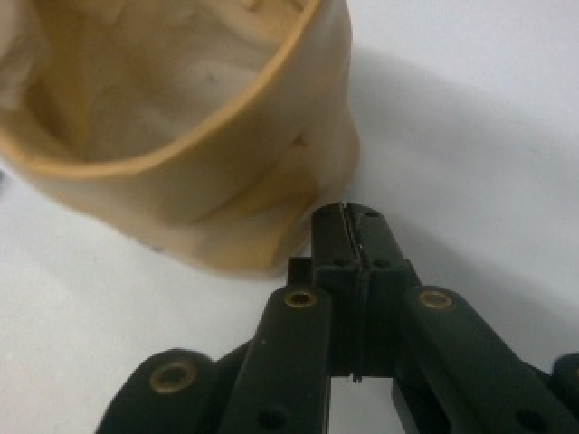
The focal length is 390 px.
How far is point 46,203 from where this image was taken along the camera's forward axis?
14.6cm

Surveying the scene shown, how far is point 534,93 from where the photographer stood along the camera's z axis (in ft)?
0.412

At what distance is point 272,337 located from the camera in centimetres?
6.1

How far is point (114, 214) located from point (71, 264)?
0.280 ft

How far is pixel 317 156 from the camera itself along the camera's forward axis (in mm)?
79

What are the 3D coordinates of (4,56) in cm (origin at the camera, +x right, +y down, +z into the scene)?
(-4.7, -2.6, 6.6)

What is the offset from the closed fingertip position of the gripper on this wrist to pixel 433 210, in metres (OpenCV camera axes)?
(0.031, -0.008, 0.007)

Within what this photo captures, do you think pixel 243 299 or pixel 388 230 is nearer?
pixel 388 230

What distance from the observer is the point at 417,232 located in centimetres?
11.7

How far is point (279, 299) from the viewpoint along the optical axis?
0.070 meters

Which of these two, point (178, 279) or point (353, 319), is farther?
point (178, 279)

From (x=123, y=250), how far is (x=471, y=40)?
14.1 centimetres

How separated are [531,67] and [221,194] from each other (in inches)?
4.82

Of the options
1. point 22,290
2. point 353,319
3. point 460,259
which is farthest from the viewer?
point 22,290

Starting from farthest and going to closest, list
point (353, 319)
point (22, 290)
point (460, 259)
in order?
point (22, 290) > point (460, 259) > point (353, 319)

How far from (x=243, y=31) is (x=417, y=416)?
3.95 inches

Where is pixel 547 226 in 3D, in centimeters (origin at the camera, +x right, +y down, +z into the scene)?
(7.5, 0.3, 11.1)

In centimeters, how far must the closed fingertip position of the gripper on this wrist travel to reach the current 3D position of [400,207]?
2.5

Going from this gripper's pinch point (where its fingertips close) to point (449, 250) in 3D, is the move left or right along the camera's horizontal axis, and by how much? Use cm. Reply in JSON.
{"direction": "right", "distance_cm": 3.4}

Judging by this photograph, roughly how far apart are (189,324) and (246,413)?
78 mm

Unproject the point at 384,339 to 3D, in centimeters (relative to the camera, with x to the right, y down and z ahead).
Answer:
(1.9, 2.4, 7.6)

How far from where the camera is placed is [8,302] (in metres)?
0.135

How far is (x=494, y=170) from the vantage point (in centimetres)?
11.9

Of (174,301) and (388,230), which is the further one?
(174,301)

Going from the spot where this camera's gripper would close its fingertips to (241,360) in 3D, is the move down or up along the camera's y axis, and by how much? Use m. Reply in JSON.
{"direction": "down", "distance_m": 0.017}

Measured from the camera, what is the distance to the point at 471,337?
5.9 centimetres

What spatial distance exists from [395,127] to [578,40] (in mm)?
70
